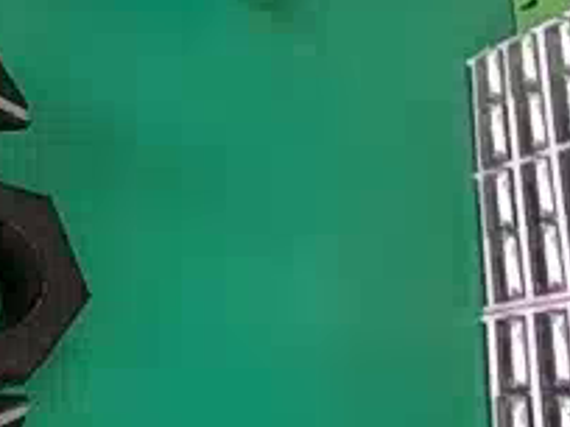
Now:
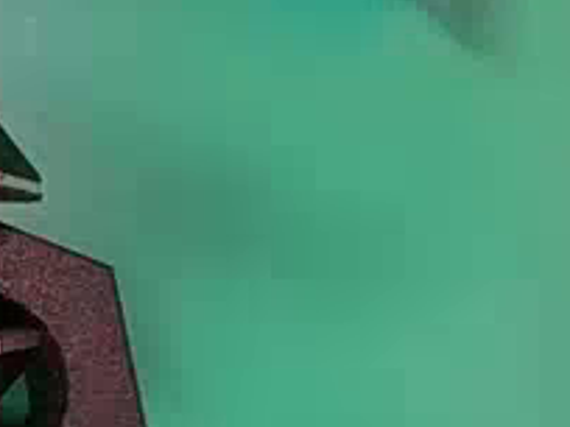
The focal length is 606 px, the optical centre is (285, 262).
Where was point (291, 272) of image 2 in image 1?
[151, 202]
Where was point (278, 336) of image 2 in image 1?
[144, 246]
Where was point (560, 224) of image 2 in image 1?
[355, 158]
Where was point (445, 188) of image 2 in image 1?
[263, 136]
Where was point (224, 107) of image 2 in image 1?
[93, 85]
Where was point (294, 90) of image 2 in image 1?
[144, 69]
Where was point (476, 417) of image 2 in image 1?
[290, 297]
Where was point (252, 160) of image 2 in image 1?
[116, 124]
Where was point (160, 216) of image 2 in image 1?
[54, 168]
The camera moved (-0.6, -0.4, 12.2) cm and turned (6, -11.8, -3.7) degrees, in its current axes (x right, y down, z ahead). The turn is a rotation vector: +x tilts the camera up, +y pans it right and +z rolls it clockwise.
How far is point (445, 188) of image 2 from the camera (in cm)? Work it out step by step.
Match in image 1: (263, 136)
Lens distortion: small
Corrected for the turn = (263, 136) rotated by (-6, 11.8, 3.7) degrees = (394, 203)
Parallax in x = 394 − 445 = -51 px
Pixels from centre = 394 − 285 = 109 px
Depth = (focal length × move right − pixels from centre × move ahead) / parallax = (606 × (-0.6) − 109 × 12.2) / (-51) = (-363.6 − 1329.8) / (-51) = -1693.4 / (-51) = 33.2 cm
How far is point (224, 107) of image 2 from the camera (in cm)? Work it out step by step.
Match in image 1: (93, 85)
Lens distortion: small
Corrected for the turn = (93, 85) rotated by (-6, 11.8, 3.7) degrees = (236, 151)
Parallax in y = 151 − 107 = 44 px
Pixels from centre = 151 − 262 = -111 px
Depth = (focal length × move down − pixels from centre × move ahead) / parallax = (606 × (-0.4) − (-111) × 12.2) / 44 = (-242.4 − (-1354.2)) / 44 = 1111.8 / 44 = 25.3 cm
